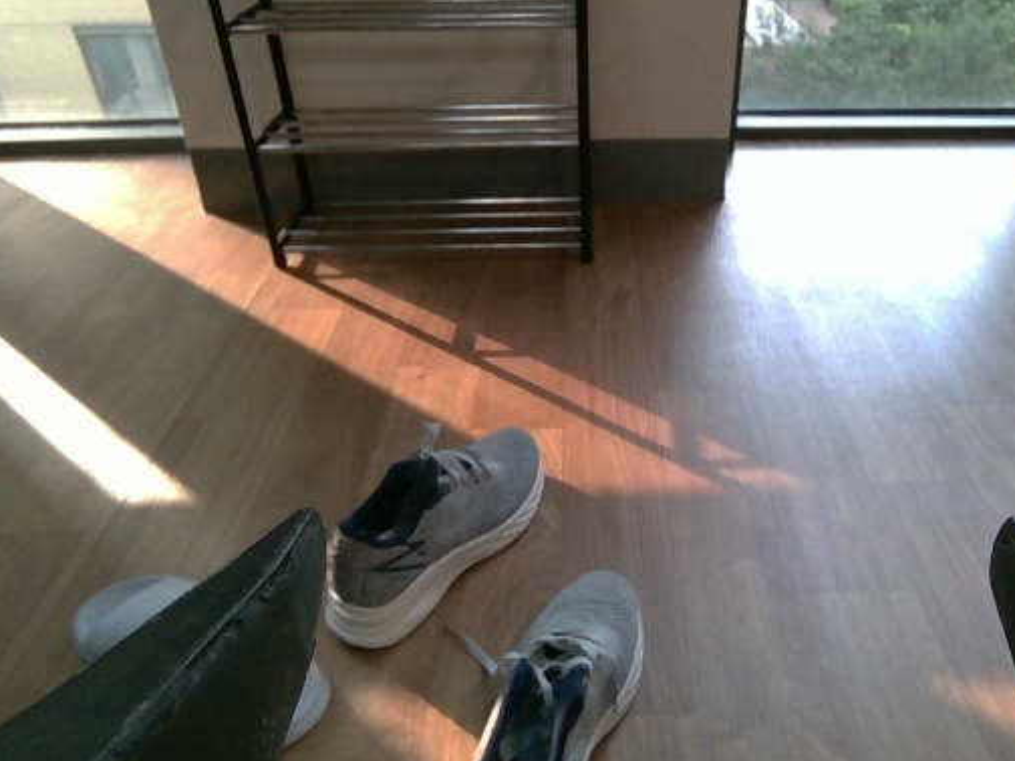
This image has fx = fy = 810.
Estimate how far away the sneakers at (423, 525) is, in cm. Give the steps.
Physical size ≈ 11.1 cm
Edges: (382, 479), (464, 570)
Size in pixels = sqrt((464 - 382)^2 + (570 - 479)^2) = 122 px
Distance = focal length * physical size / size in pixels = 810 * 11.1 / 122 = 73.7 cm
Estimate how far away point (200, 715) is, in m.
0.072
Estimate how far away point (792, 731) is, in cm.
62.7
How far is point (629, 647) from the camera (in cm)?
62.5
